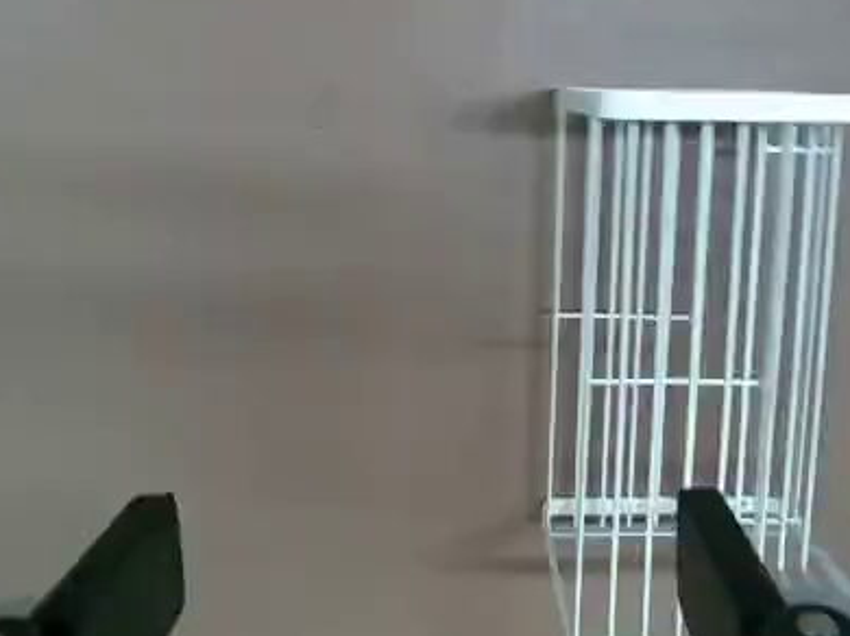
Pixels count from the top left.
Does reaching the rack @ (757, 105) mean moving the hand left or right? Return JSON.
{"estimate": "right"}
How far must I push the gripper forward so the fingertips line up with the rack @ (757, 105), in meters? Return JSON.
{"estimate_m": 0.249}
